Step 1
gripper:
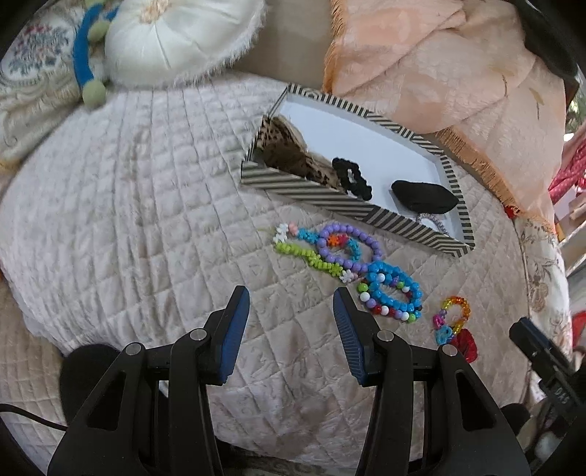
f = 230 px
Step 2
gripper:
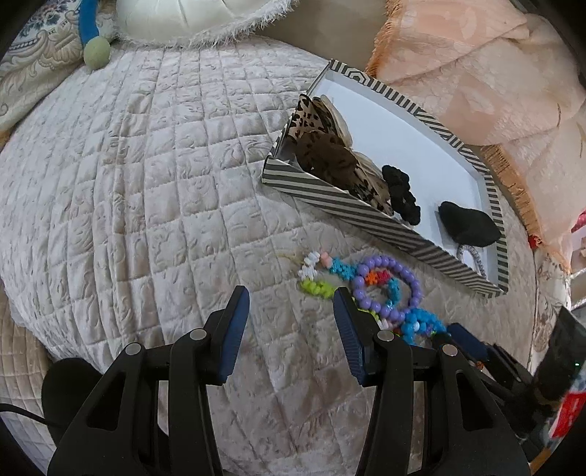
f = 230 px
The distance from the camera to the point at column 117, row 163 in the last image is 15 centimetres.
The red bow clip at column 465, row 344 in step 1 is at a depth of 18 centimetres.
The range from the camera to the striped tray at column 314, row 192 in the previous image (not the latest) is 23 centimetres.
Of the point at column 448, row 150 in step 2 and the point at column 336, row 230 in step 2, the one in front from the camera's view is the point at column 336, row 230 in step 2.
